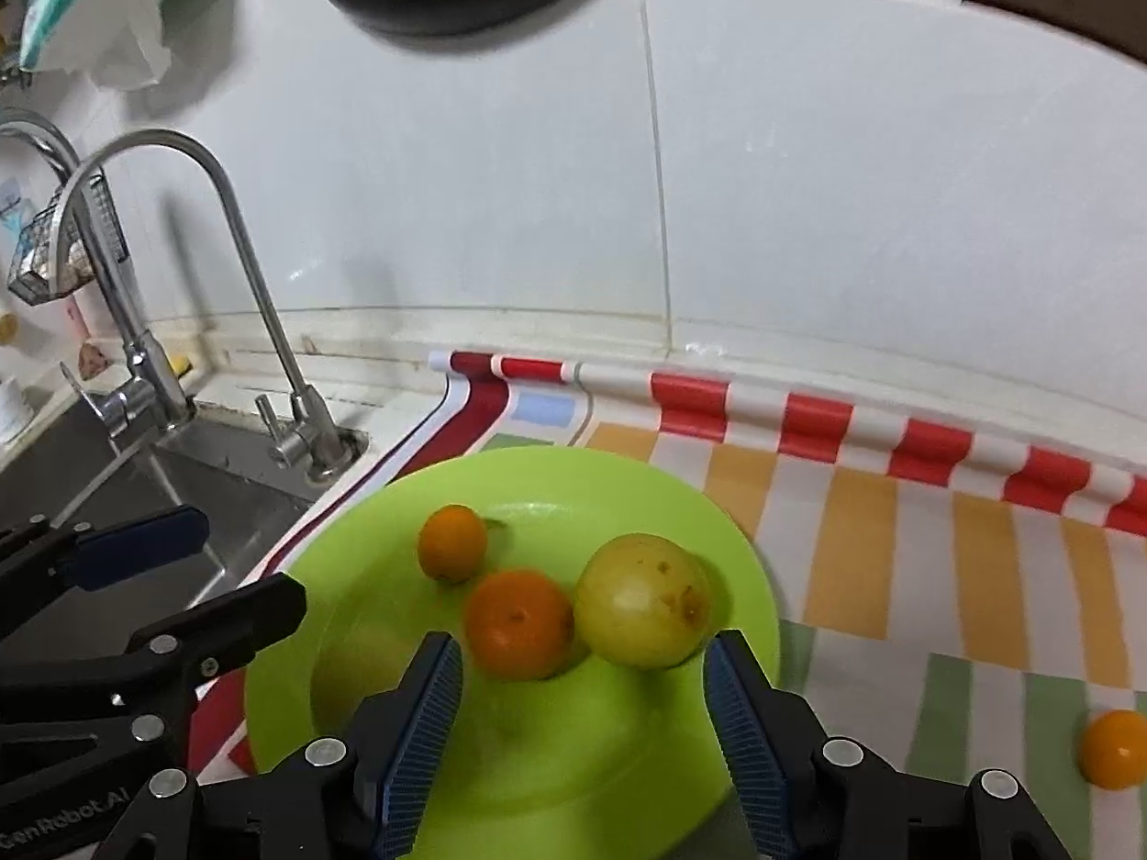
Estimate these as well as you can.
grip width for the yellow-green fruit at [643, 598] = 5 centimeters
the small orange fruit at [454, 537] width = 3 centimeters
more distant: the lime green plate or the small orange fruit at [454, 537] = The small orange fruit
